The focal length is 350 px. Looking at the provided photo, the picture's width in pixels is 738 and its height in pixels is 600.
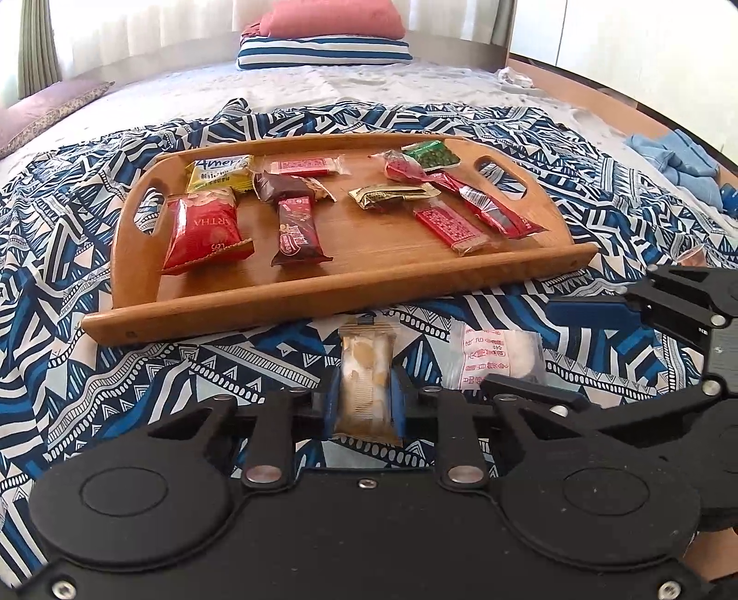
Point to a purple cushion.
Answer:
[41,110]

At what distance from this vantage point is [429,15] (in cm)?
123.2

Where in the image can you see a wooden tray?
[350, 281]

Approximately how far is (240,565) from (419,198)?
0.27m

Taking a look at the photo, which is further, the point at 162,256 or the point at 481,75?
the point at 481,75

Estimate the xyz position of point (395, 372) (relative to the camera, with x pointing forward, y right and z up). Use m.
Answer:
(0.128, 0.011, -0.031)

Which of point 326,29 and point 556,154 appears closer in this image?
point 556,154

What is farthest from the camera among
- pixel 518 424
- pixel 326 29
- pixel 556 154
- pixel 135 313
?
pixel 326 29

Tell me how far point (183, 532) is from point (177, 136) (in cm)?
50.4

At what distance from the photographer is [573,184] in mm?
373

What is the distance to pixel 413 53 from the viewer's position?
1.36 metres

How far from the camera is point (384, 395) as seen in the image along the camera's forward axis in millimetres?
139

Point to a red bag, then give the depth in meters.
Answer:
(202, 230), 0.195 meters

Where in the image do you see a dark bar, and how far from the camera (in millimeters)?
(297, 228), 227 millimeters

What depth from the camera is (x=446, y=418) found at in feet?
0.28

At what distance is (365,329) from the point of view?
172 mm

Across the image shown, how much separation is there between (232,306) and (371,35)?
50.91 inches

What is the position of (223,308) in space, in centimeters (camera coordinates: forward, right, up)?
(17.3, -7.7, -0.9)

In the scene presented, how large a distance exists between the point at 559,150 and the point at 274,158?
0.48m

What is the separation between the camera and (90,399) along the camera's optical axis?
13.6cm

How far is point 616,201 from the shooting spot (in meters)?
0.36

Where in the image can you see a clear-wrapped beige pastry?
(366, 383)
